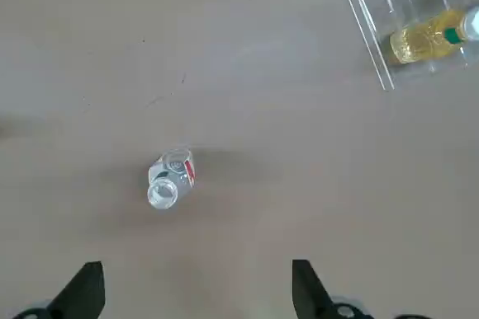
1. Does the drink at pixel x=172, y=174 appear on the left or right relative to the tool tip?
Left
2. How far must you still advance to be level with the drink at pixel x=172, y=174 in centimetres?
About 32.0 centimeters
